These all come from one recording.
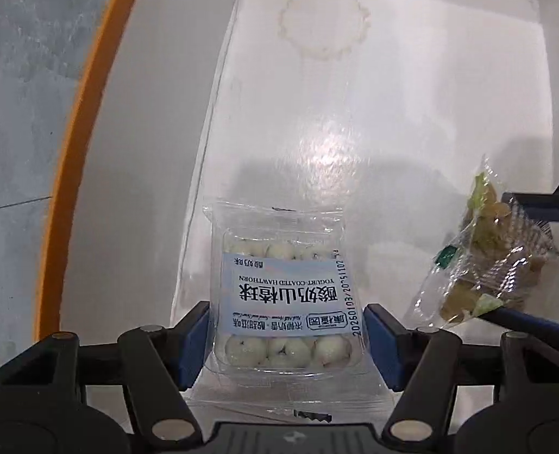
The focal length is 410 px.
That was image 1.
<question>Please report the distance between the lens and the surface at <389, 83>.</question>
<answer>22.4 centimeters</answer>
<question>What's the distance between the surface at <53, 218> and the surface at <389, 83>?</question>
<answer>19.3 centimeters</answer>
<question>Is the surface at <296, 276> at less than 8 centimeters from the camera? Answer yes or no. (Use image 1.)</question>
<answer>no</answer>
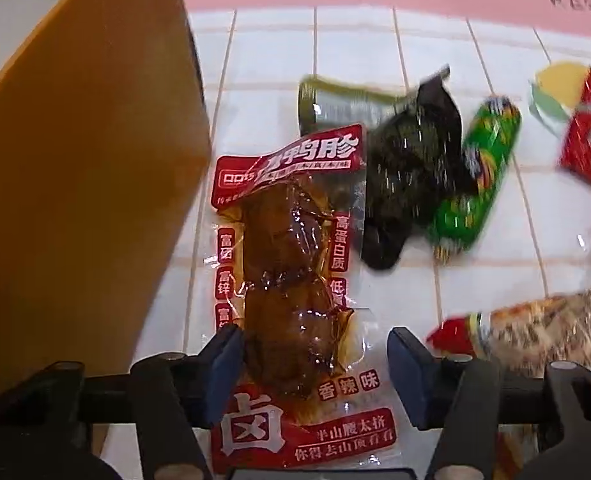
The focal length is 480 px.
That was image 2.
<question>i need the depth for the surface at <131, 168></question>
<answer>14.4 centimeters</answer>
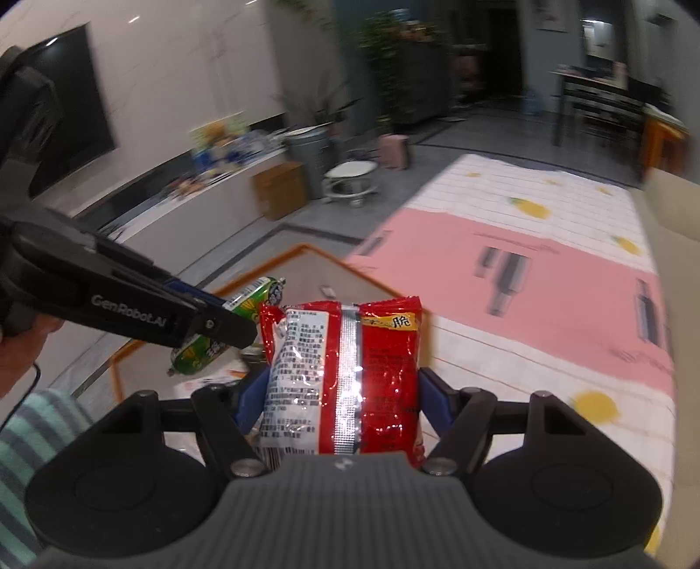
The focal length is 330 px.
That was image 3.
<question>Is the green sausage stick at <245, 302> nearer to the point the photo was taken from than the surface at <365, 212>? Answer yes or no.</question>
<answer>yes</answer>
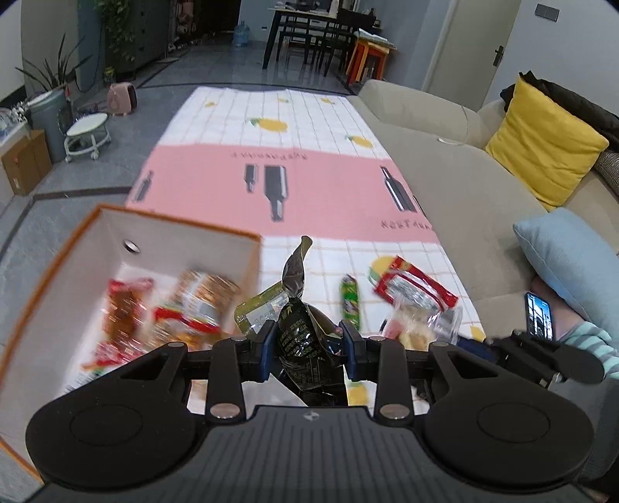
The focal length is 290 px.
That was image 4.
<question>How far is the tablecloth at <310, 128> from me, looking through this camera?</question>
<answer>75.2 centimeters</answer>
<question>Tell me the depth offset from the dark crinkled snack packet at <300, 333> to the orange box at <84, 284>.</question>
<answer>13.4 centimeters</answer>
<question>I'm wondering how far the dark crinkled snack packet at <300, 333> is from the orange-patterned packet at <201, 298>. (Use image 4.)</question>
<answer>19.0 centimeters</answer>
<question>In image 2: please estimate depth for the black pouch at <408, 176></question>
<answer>17.5 centimeters</answer>
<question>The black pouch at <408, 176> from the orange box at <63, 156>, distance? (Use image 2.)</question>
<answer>12.1 centimeters</answer>
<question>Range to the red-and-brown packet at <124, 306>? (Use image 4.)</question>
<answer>30.4 centimeters</answer>
